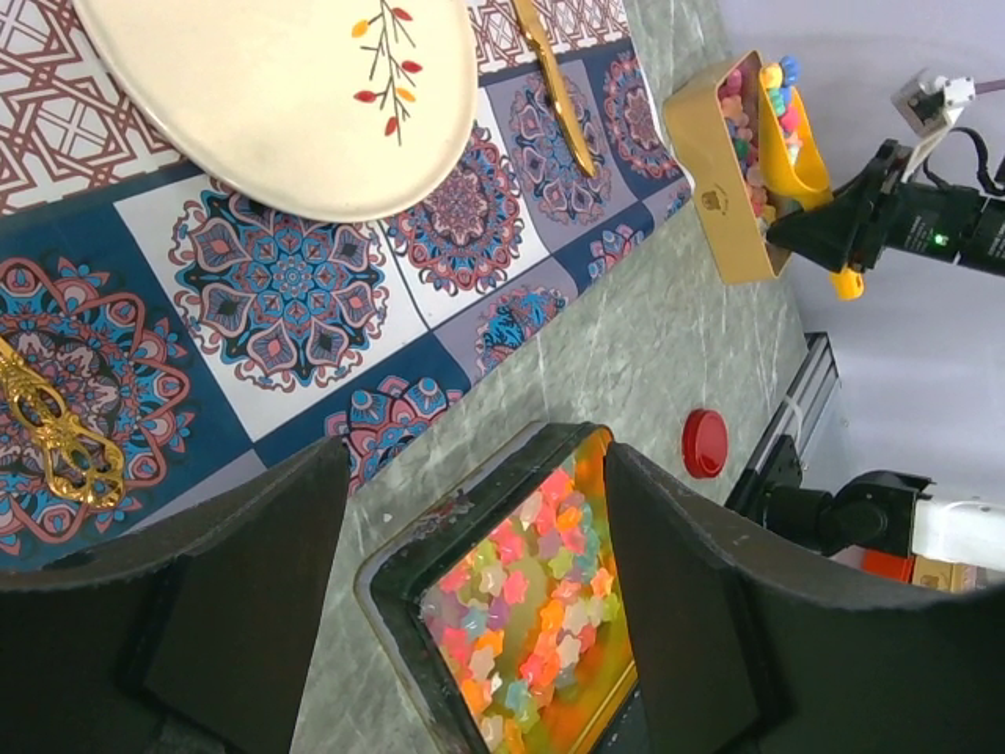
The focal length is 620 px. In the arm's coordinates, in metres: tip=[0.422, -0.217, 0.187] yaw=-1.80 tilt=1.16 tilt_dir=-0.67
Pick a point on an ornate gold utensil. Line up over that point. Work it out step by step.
Ornate gold utensil: at (55, 432)
Going straight down, the gripper lands at: (226, 444)
Offset right in the image ≈ -0.064 m
Offset up in the image ≈ 0.005 m
Image right, in the arm's axes = (cos(yaw), sin(yaw)) = (cos(-1.80), sin(-1.80)) = (-0.227, -0.974)
Image up, in the arm's axes = (-sin(yaw), cos(yaw)) = (0.974, -0.227)
Move = offset right × image right + offset up × image up = -0.064 × (-0.227, -0.974) + 0.005 × (0.974, -0.227) = (0.019, 0.061) m
Target = tip + move = (0.422, -0.217) + (0.019, 0.061) = (0.441, -0.156) m
Distance to move = √(0.019² + 0.061²) = 0.064 m
Already lined up (within 0.02 m)? 0.064 ≥ 0.02, so no
